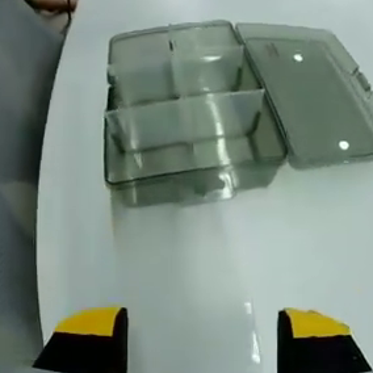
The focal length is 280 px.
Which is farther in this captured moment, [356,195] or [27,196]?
[27,196]

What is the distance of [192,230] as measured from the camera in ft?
0.64

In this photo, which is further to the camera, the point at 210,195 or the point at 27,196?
the point at 27,196

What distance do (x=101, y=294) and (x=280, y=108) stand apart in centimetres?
19.2

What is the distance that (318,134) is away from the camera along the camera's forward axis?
0.19 m

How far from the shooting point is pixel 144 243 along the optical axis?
0.632 ft

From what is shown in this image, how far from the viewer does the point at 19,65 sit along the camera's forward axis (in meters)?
0.25

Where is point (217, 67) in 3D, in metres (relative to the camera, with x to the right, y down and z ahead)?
(0.025, -0.101, 0.220)

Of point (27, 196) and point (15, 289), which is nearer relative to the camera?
point (15, 289)

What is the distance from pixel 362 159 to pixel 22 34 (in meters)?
0.37

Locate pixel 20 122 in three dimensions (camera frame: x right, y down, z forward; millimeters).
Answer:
(-172, -65, 245)

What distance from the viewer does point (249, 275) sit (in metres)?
0.18

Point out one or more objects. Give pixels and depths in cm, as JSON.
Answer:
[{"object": "box", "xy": [190, 117], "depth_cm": 19.7}]

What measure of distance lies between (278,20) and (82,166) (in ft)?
0.98

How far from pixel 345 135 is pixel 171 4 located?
297 millimetres

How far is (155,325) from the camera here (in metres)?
0.17

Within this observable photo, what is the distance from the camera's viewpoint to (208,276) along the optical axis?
0.590ft

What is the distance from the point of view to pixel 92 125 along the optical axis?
0.24 m
